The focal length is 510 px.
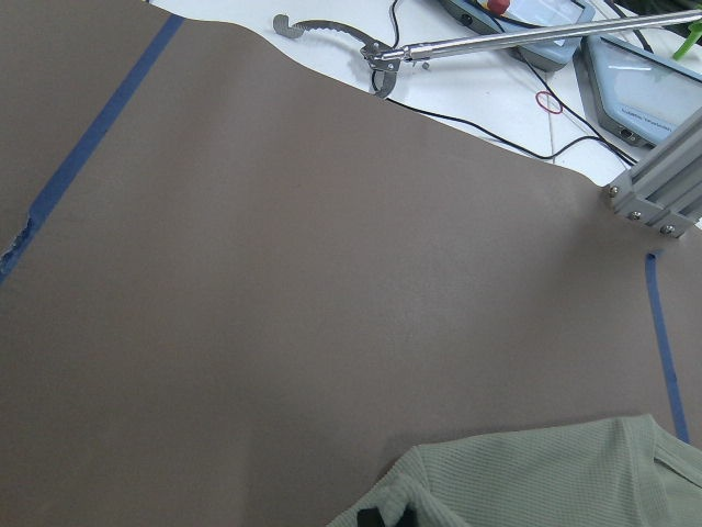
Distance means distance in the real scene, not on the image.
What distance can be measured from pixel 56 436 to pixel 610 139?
71.0 cm

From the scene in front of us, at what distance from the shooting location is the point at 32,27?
321mm

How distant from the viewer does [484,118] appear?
620 mm

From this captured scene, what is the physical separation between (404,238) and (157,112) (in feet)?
0.573

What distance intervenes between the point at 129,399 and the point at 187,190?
0.406 ft

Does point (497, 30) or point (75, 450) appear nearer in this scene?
point (75, 450)

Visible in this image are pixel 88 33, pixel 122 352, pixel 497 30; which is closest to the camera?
pixel 122 352

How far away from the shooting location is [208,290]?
268 millimetres

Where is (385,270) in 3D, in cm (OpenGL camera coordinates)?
(2.1, -0.3, -31.3)

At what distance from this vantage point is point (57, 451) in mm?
209

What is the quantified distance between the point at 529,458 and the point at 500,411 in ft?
0.092

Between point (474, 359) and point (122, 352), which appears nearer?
point (122, 352)

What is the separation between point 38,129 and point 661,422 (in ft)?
1.356

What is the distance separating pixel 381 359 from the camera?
280 mm

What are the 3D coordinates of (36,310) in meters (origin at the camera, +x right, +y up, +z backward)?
(-0.145, -0.020, -0.235)

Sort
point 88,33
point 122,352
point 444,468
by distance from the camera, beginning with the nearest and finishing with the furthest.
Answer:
point 122,352, point 444,468, point 88,33

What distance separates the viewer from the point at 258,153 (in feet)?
1.077

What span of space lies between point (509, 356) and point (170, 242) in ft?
0.682

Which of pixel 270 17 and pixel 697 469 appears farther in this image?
pixel 270 17

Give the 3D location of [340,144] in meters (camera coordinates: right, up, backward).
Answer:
(-0.008, 0.086, -0.358)

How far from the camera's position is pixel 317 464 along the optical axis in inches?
9.45

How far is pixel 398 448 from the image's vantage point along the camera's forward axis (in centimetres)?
25.7

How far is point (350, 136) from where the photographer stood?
366 millimetres
